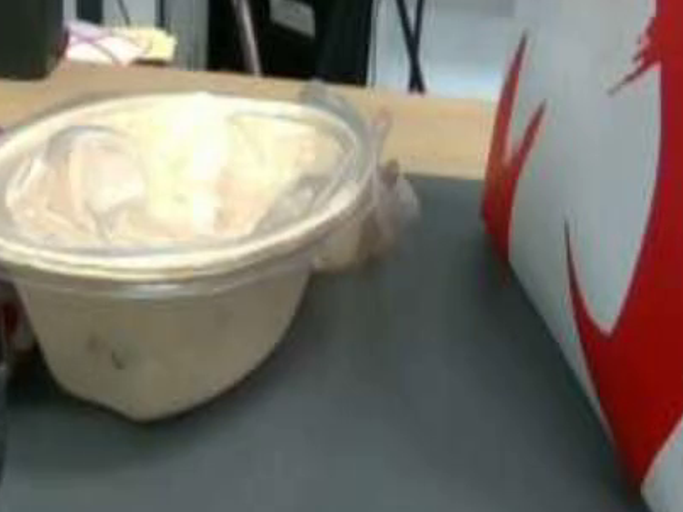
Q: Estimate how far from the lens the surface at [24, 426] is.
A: 29.6 cm
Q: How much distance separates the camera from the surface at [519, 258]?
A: 44.0 cm
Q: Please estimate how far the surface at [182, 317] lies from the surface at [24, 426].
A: 7.3 cm
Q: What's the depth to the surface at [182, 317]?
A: 27.8 cm
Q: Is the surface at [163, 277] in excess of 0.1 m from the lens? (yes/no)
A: Yes
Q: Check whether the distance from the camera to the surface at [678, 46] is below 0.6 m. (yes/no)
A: Yes
